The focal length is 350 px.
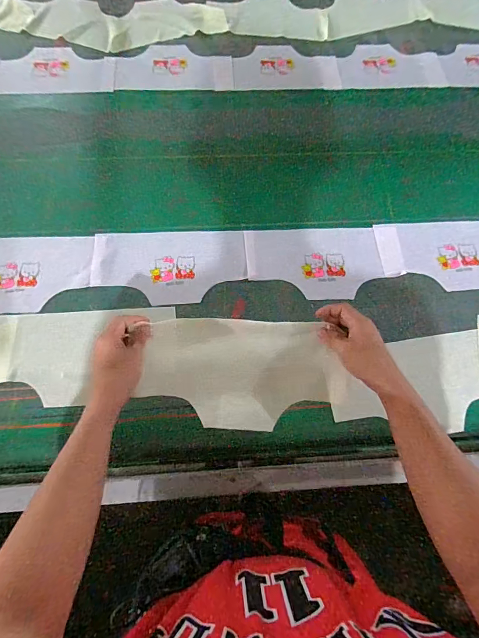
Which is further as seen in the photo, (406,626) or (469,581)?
(469,581)

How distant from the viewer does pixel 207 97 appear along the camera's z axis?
862mm

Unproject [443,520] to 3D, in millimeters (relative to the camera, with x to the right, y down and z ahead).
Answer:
(224, 222, 384)

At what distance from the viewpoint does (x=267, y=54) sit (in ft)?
2.916

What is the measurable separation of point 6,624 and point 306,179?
3.107 feet

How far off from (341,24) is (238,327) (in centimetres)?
92.6

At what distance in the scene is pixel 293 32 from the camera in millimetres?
925

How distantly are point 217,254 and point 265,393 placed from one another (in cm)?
30.5

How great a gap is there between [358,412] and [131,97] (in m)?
0.874

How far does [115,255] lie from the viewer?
2.220 feet

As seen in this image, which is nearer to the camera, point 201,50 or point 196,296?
point 196,296

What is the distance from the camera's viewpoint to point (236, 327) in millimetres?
530

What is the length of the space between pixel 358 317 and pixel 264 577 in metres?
0.342

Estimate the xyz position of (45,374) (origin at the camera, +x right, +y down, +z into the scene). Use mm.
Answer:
(-327, 94, 590)

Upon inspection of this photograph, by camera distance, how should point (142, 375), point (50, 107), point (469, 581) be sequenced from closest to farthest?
point (469, 581) < point (142, 375) < point (50, 107)

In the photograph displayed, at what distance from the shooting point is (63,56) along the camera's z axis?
2.845 ft

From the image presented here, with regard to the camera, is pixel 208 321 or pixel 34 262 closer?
pixel 208 321

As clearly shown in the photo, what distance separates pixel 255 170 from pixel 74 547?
86.9cm

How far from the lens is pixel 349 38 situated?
36.16 inches

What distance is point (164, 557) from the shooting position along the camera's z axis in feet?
1.458

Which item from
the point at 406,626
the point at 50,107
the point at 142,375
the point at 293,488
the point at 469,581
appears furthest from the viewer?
the point at 50,107

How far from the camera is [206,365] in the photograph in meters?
0.518

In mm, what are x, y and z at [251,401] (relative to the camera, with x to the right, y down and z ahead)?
(17, 119, 504)
